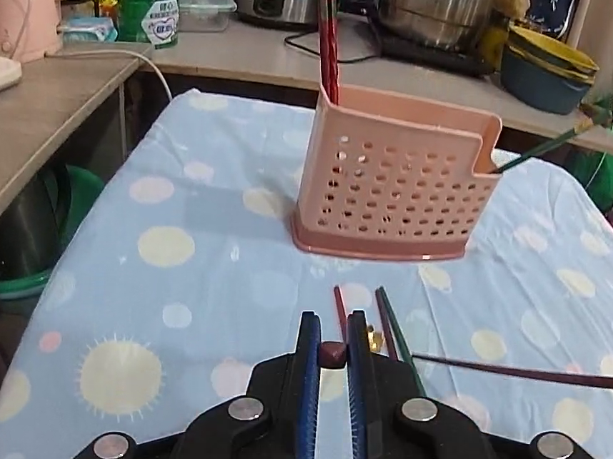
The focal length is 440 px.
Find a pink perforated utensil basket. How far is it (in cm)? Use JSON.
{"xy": [396, 182], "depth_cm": 37.8}
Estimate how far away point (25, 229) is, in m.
0.540
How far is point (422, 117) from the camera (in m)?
0.409
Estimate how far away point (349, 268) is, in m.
0.404
